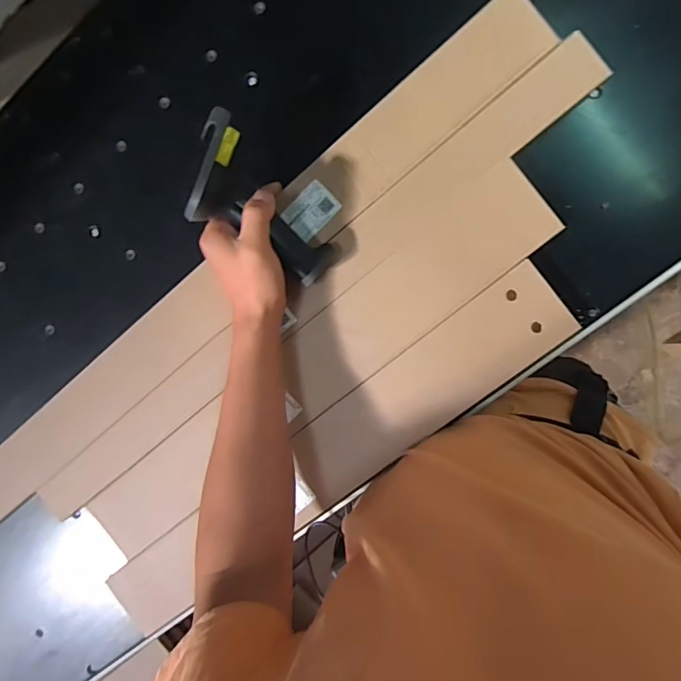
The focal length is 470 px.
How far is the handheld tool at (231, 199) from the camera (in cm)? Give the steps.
Opposite edges: (203, 125), (319, 277)
Physical span parallel to the image plane ≈ 17.7 cm
Span in the image = √((319 - 203)² + (277 - 125)²) = 191 px
Distance = focal length × physical span / span in the image = 470 × 17.7 / 191 = 43.6 cm
